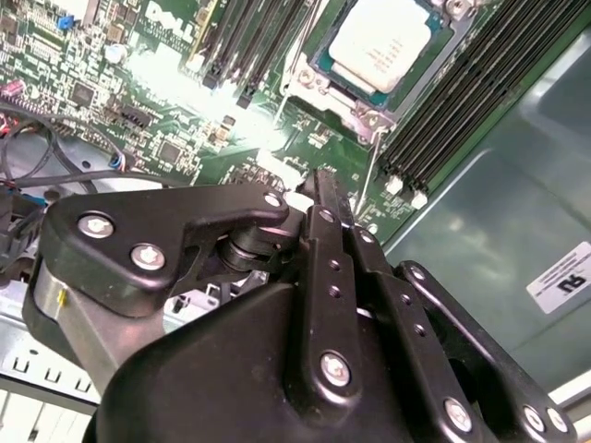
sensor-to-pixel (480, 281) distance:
18.4 centimeters
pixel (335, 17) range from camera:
19.2 centimeters
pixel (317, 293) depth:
8.3 centimeters
